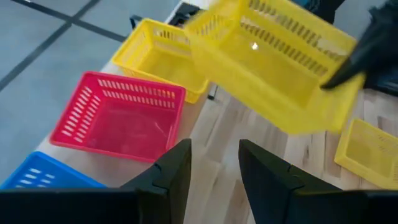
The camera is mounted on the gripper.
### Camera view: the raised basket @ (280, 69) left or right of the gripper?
right

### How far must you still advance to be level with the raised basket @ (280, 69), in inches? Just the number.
7.0

